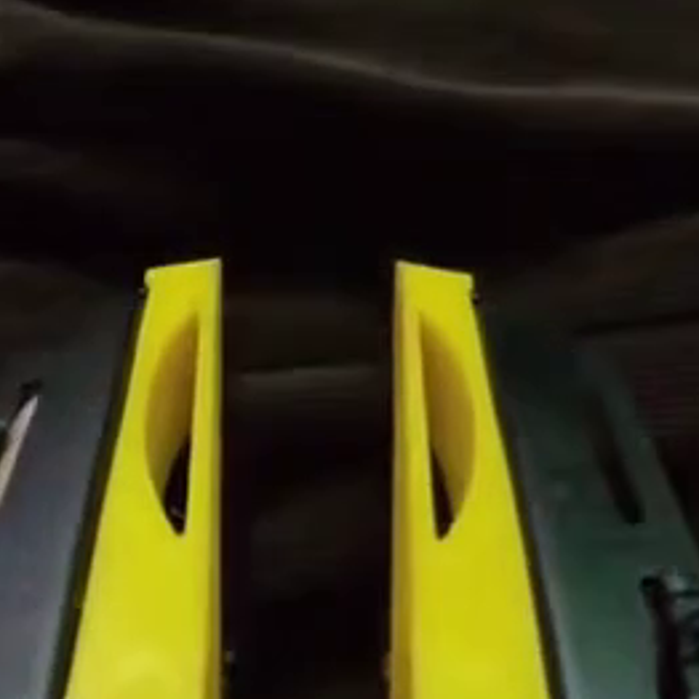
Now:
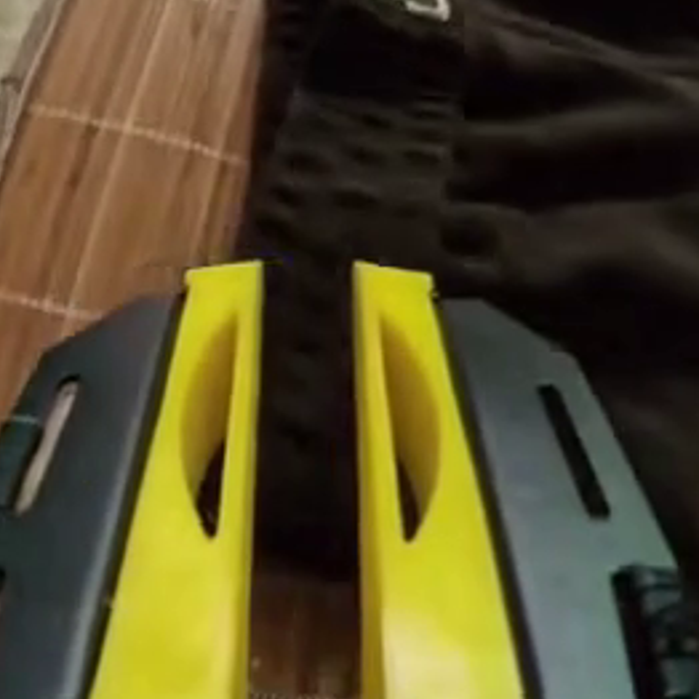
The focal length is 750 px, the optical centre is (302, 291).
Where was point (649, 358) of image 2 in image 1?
out of view
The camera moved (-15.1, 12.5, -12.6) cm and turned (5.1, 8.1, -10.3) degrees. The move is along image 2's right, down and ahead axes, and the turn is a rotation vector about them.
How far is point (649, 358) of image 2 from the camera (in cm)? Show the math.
In image 1: out of view, so can't triangulate
Depth by eye ≈ 23.0 cm
